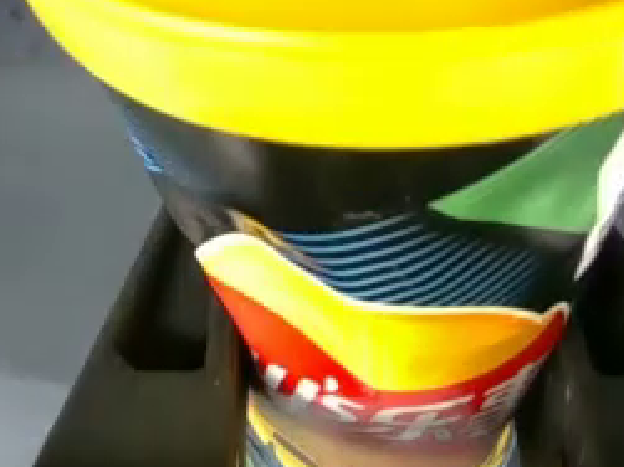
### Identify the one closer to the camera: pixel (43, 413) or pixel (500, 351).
Pixel (500, 351).

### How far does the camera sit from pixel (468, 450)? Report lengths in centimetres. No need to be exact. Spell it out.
Ten centimetres.

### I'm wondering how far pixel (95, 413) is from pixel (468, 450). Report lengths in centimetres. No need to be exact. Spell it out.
Four centimetres.

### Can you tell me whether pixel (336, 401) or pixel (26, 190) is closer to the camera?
Pixel (336, 401).

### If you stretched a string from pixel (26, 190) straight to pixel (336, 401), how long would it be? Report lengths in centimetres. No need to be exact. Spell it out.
Thirty centimetres.

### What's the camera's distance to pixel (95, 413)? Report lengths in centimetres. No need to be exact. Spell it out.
Eight centimetres.

